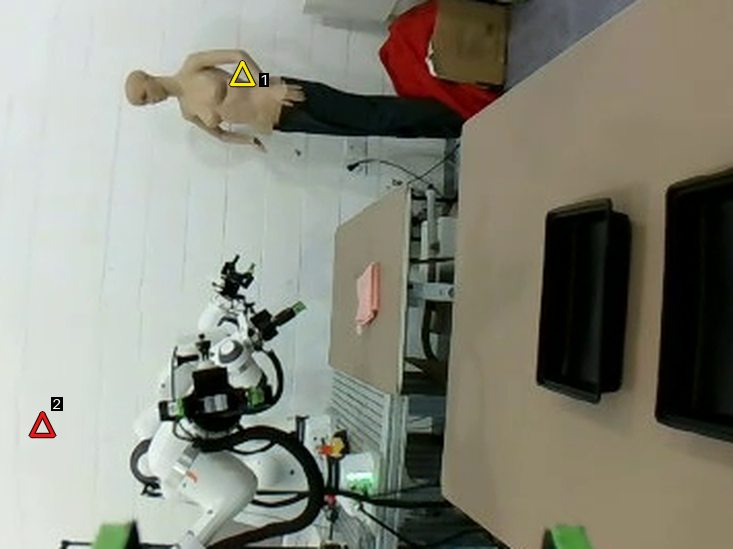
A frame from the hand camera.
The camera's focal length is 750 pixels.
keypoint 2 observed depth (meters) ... 3.36
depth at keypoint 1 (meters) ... 3.35
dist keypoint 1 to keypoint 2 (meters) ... 1.96
